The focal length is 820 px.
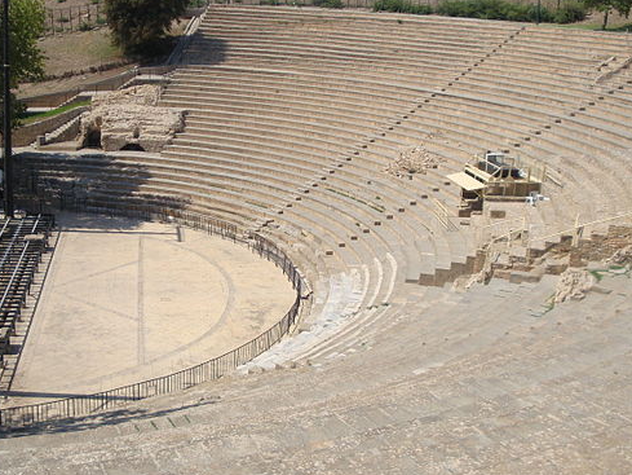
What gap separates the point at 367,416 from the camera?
31.5ft

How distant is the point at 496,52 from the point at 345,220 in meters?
13.5

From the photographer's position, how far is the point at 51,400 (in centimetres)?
1576

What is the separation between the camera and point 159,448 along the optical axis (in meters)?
9.18

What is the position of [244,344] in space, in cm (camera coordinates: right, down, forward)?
(-159, 239, 1825)

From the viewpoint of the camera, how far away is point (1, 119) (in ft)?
101

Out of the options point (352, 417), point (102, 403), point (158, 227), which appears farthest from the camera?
point (158, 227)

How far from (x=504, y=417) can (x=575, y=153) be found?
1759 cm

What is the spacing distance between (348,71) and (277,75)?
10.4 feet

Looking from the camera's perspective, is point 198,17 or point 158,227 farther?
point 198,17

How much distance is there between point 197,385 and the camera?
619 inches

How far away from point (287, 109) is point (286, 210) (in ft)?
25.1

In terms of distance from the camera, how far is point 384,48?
1457 inches

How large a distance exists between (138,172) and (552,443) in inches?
999

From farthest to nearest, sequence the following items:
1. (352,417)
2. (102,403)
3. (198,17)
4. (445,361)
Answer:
(198,17) > (102,403) > (445,361) > (352,417)

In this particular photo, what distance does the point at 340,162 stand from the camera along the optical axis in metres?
29.1

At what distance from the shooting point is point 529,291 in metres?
16.9

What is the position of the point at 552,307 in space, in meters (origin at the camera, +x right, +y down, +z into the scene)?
(4.44, 1.31, 15.53)

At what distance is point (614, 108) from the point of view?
90.6 feet

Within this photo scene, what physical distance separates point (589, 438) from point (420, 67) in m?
27.9

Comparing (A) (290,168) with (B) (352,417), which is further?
(A) (290,168)

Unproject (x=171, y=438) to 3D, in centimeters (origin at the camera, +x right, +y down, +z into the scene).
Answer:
(-174, 240, 981)

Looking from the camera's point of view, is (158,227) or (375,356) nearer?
(375,356)
